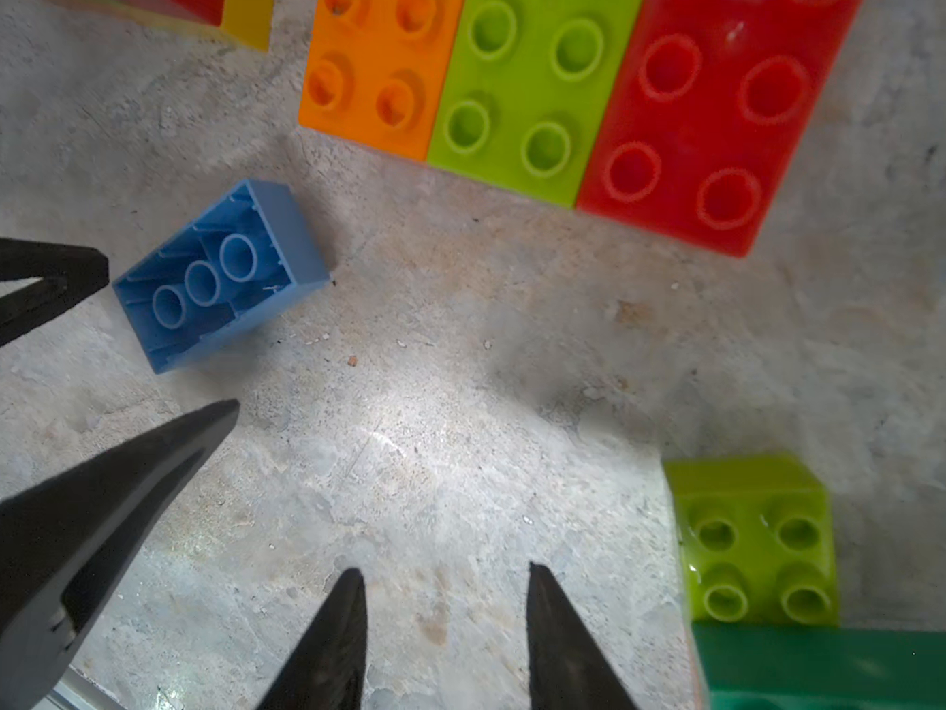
**Question:** Held up as a printed transparency and seen from its printed side, which side of the blue brick seen at (223, 275) would the small lime brick seen at (754, 544) be on, left or right?
**Answer:** Right

**Question:** From the camera's perspective, is 'to the left of the blue brick seen at (223, 275)' a wrong description of where the small lime brick seen at (754, 544) is?
**Answer:** Yes

